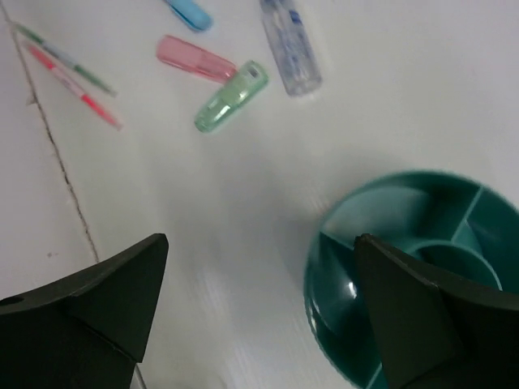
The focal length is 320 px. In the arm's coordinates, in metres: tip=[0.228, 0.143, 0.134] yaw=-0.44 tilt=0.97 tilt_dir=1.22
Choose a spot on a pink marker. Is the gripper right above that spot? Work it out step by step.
Pink marker: at (175, 52)
Spot straight below the gripper: (282, 239)
Gap right in the picture ≈ -0.105 m
Gap up in the picture ≈ 0.188 m
Picture right, in the arm's axes = (cos(yaw), sin(yaw)) = (cos(-0.44), sin(-0.44)) = (0.905, -0.426)
Picture up, in the arm's axes = (-sin(yaw), cos(yaw)) = (0.426, 0.905)
Move = gap right · picture right + gap up · picture up = -0.105 · (0.905, -0.426) + 0.188 · (0.426, 0.905) = (-0.015, 0.215) m
Target = tip + move = (0.228, 0.143) + (-0.015, 0.215) = (0.213, 0.358) m
Distance to move = √((-0.015)² + 0.215²) = 0.216 m
Lined up (within 0.02 m)? 0.216 ≥ 0.02, so no
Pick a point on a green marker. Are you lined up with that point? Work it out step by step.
Green marker: at (51, 49)
Spot straight below the gripper: (282, 239)
Gap right in the picture ≈ -0.250 m
Gap up in the picture ≈ 0.206 m
Picture right, in the arm's axes = (cos(yaw), sin(yaw)) = (cos(-0.44), sin(-0.44)) = (0.905, -0.426)
Picture up, in the arm's axes = (-sin(yaw), cos(yaw)) = (0.426, 0.905)
Move = gap right · picture right + gap up · picture up = -0.250 · (0.905, -0.426) + 0.206 · (0.426, 0.905) = (-0.138, 0.293) m
Target = tip + move = (0.228, 0.143) + (-0.138, 0.293) = (0.090, 0.436) m
Distance to move = √((-0.138)² + 0.293²) = 0.324 m
Lined up (within 0.02 m)? 0.324 ≥ 0.02, so no
